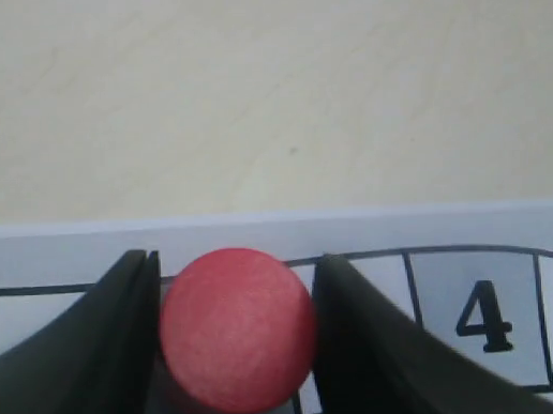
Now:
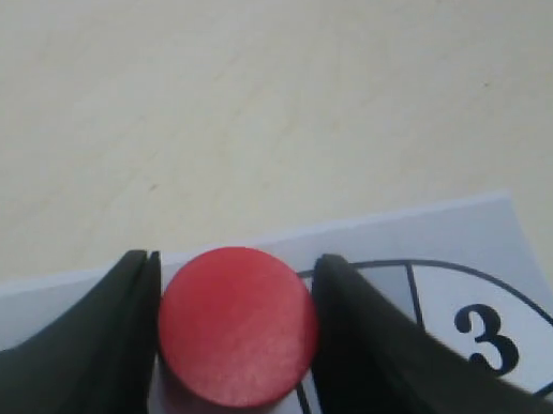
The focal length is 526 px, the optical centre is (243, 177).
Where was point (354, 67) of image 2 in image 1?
[492, 53]
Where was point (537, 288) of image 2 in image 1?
out of view
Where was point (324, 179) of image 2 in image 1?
[457, 161]
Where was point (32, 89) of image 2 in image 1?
[189, 39]
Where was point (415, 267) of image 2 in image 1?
[541, 258]
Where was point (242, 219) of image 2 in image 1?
[379, 190]
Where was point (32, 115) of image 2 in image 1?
[190, 65]
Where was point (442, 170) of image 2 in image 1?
out of view
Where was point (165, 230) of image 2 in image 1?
[309, 191]
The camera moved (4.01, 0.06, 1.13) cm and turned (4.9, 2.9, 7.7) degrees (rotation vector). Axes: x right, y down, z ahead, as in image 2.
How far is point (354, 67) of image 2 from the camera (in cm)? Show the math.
In image 1: (492, 53)
Lens distortion: small
With the camera's turn undone = (492, 53) rotated by (-4.9, -2.9, -7.7) degrees = (441, 73)
Parallax in x = 441 - 354 = 87 px
Pixels from centre = 441 - 243 = 198 px
Depth = (focal length * move right - pixels from centre * move ahead) / parallax = (526 * 4.01 - 198 * 1.13) / 87 = (2109.26 - 223.74) / 87 = 1885.52 / 87 = 21.7 cm
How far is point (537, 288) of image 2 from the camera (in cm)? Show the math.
In image 1: out of view, so can't triangulate
Depth by eye ~ 17.8 cm
